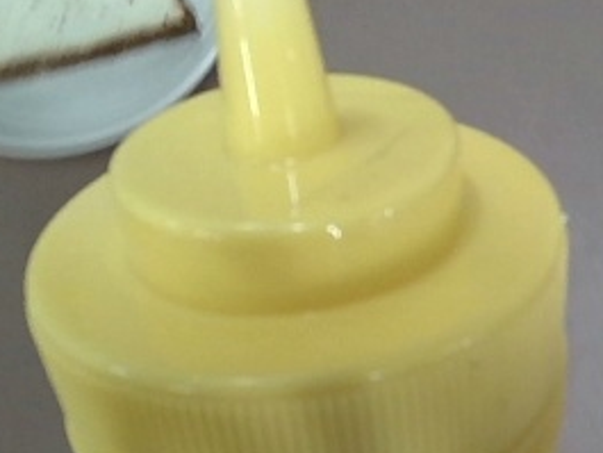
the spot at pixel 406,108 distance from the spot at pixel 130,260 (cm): 3.3
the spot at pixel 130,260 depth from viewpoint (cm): 9.0
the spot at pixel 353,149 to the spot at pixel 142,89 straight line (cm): 35.2
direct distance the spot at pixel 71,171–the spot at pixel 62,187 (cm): 0.9
